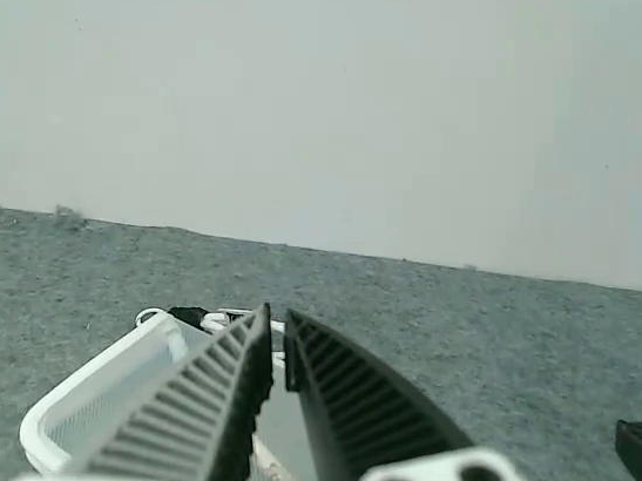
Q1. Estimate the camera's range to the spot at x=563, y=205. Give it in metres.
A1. Roughly 0.59 metres.

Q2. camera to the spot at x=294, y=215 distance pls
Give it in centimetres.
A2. Roughly 62 centimetres.

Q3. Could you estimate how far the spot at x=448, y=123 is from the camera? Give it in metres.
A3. Roughly 0.54 metres.

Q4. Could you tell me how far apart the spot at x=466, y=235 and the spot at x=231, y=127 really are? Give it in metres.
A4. Roughly 0.29 metres.

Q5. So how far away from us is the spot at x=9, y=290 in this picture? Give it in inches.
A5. Roughly 21 inches.

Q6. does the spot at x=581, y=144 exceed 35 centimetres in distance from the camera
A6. Yes.

